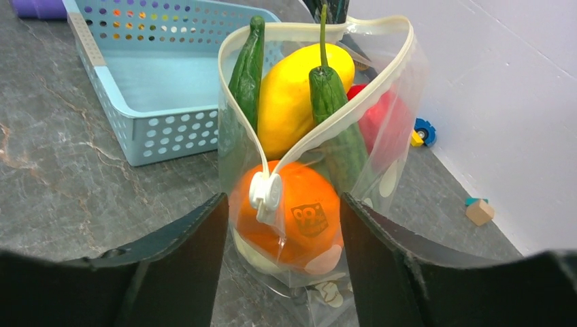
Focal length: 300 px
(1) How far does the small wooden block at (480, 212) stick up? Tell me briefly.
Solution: Its top is 3.0 cm up.
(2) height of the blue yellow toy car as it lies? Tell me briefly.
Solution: Its top is 3.0 cm up.
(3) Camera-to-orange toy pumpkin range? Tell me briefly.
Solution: Its depth is about 16.8 cm.
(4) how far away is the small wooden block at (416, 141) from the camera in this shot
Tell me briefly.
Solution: Maybe 59.1 cm.
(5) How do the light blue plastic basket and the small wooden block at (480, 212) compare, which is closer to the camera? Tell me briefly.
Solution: The light blue plastic basket is nearer.
